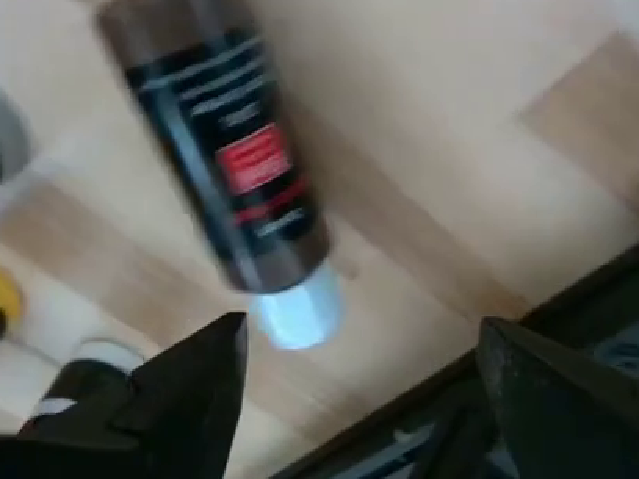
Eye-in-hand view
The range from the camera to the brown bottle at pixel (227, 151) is 12 cm.
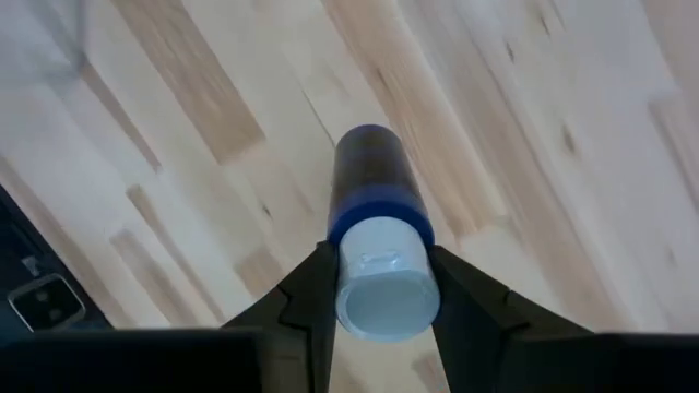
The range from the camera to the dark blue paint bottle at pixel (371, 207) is 10 cm.
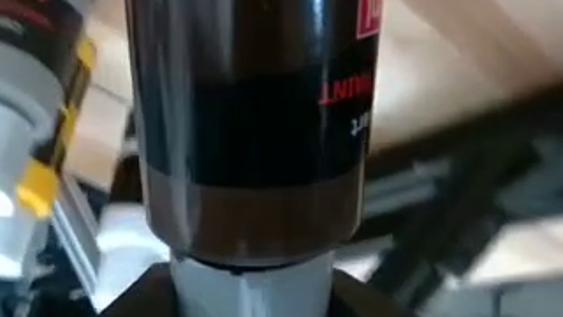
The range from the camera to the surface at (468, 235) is 23 cm.
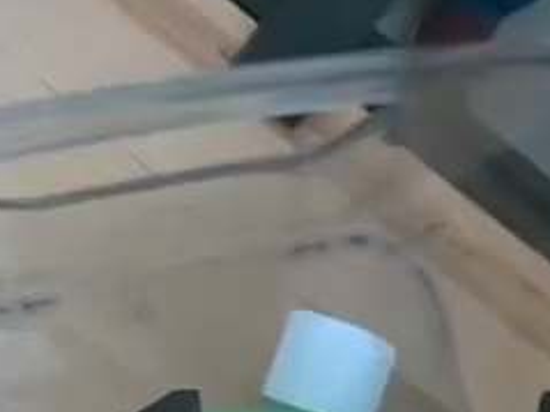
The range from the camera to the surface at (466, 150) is 22 cm.
